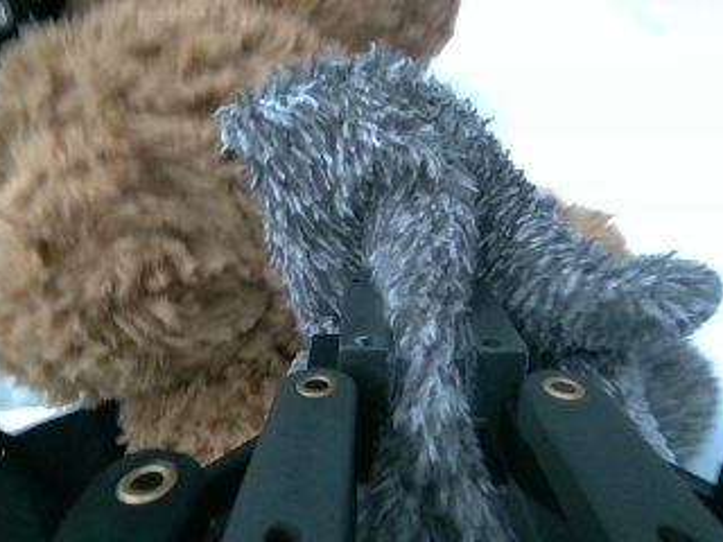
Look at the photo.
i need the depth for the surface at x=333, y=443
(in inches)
Approximately 2.4 inches
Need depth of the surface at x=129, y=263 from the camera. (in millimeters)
Approximately 103 millimeters
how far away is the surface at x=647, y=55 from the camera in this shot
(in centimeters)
Approximately 23.2 centimeters
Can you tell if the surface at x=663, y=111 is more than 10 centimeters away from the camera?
Yep
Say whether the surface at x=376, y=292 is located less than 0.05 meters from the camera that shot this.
Nope
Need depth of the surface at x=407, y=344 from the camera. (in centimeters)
Approximately 8.0 centimeters
